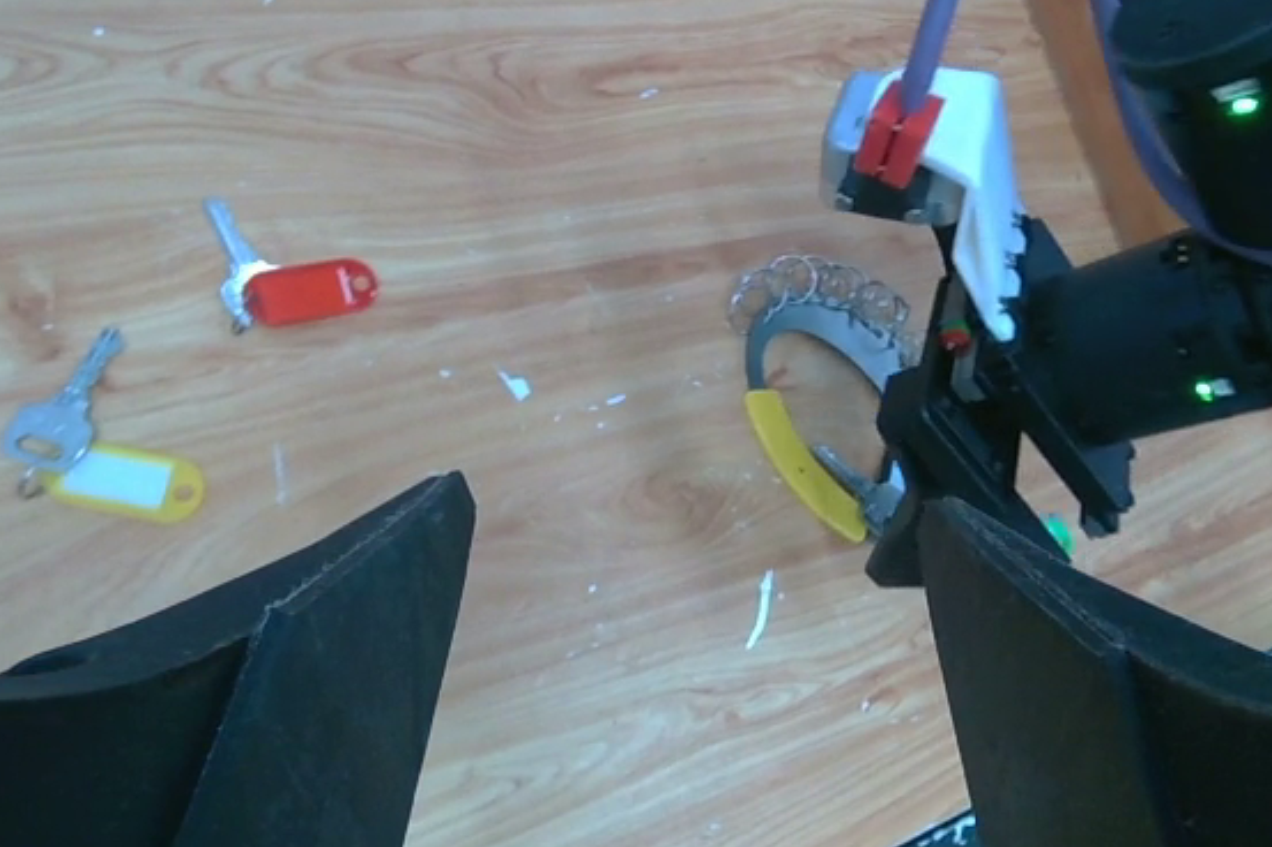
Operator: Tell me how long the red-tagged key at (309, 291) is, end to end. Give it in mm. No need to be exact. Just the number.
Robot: 47
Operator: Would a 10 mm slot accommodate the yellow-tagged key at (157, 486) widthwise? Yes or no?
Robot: No.
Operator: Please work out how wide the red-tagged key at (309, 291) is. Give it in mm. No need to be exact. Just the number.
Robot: 21
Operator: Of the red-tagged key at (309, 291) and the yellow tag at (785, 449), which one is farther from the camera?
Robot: yellow tag
